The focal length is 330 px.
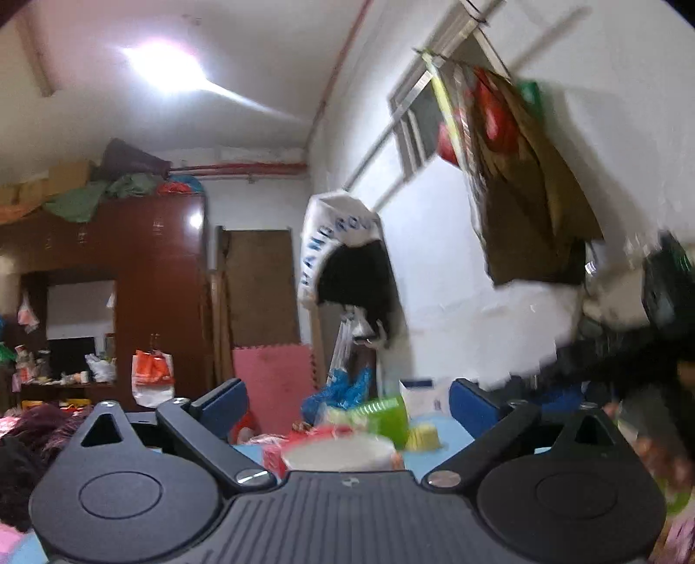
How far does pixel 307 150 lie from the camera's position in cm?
317.6

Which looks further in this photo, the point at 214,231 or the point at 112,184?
the point at 214,231

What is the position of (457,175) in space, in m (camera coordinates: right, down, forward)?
(0.402, -0.490, 1.069)

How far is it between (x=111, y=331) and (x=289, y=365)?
1.747 meters

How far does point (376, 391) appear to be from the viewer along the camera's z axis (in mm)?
1736

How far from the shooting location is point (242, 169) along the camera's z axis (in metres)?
3.027

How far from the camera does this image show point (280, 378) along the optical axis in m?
2.827

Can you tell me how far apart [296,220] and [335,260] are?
76.85 inches

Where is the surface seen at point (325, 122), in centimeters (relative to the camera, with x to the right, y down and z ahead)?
(-19.9, -169.5, 257.6)

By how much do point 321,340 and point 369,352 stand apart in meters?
1.316

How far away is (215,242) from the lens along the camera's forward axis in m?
2.951

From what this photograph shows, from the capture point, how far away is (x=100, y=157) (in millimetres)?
2363

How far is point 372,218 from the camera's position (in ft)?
5.664

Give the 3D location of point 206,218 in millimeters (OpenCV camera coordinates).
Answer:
(-1391, -904, 2898)

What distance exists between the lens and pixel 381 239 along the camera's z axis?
1673mm

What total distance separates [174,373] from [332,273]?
155.2 centimetres

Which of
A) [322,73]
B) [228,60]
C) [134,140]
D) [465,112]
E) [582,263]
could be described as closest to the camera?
[582,263]

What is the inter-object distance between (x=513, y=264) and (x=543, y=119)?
0.458 metres

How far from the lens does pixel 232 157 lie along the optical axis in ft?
9.876

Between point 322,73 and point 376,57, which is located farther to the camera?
point 322,73

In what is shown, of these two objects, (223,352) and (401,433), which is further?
(223,352)

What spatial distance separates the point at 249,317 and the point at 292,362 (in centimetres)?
57.9

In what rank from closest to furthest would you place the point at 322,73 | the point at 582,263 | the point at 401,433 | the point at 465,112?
the point at 401,433, the point at 582,263, the point at 465,112, the point at 322,73
